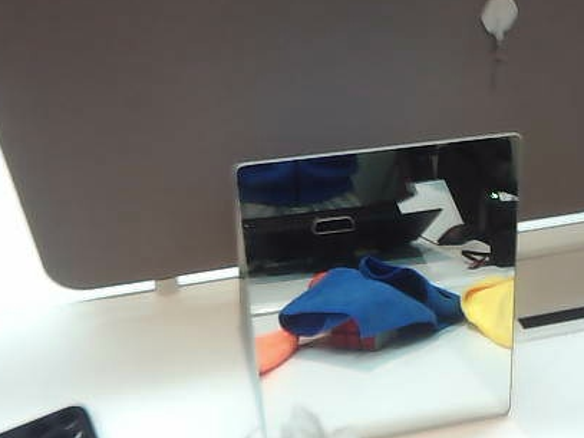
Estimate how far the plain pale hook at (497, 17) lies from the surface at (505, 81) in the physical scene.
6.2 cm
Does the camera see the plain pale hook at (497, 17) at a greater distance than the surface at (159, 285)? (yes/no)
no
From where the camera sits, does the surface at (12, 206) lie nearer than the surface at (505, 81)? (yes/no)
no
